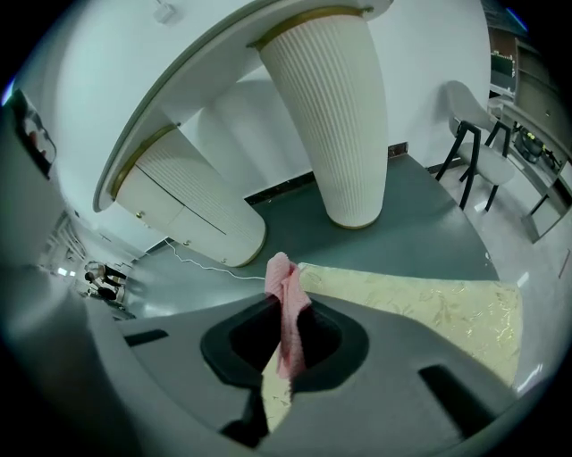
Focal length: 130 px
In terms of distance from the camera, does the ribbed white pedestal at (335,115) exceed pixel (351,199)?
nope
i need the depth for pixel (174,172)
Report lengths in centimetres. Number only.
37.1
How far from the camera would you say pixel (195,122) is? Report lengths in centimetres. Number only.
56.3
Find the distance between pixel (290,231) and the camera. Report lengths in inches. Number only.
30.6
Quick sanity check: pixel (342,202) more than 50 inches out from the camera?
nope
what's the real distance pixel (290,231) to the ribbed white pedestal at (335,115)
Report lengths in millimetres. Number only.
614
